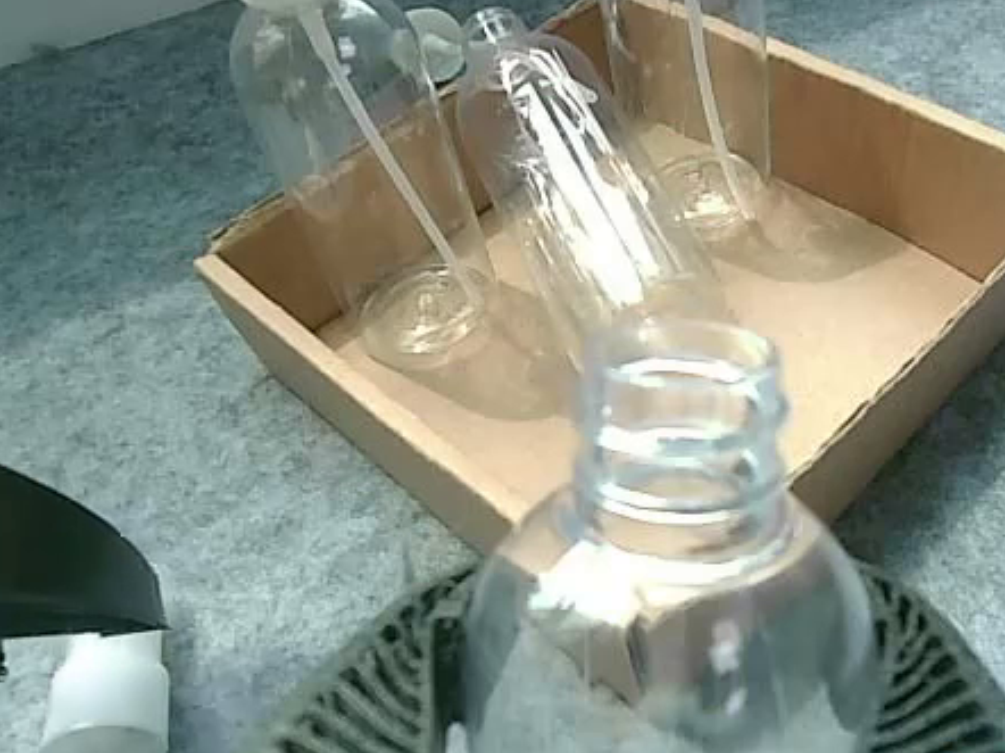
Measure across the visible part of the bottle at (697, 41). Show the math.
Real size ≈ 4.0 cm
Opposite edges: (607, 45), (764, 39)
Size in the image = √((764 - 607)² + (45 - 39)²) = 157 px
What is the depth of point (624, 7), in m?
0.252
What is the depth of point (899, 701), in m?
0.101
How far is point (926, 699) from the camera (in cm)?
10.0
